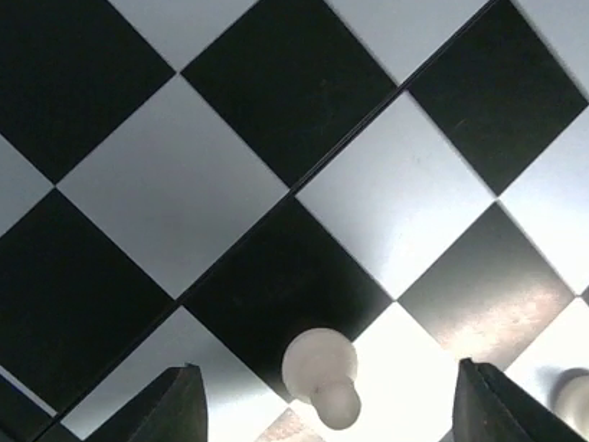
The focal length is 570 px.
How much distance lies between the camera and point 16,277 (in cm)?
11.0

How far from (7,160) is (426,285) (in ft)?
0.286

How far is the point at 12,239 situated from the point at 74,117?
2.6 centimetres

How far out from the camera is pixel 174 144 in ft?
0.363

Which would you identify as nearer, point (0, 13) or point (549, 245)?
point (0, 13)

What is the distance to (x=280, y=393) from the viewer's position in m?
0.121

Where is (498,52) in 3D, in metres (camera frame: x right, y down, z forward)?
(0.044, -0.036, 0.117)

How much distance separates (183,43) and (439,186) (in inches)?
2.36

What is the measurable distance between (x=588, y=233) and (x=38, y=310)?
0.388 feet

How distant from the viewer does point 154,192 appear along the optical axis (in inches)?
4.38

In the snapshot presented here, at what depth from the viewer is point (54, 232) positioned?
11.0cm

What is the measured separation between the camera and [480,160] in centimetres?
12.0

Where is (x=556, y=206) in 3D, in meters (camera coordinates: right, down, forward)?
(0.059, -0.003, 0.124)

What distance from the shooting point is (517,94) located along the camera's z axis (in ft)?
0.390

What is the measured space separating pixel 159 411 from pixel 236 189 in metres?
0.049

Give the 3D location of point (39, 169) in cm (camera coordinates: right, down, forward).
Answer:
(-4.8, -1.0, 10.8)

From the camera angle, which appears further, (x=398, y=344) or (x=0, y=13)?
(x=398, y=344)

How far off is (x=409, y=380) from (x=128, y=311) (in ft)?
0.201

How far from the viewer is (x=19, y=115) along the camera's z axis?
0.106m

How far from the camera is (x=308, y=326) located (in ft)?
0.393
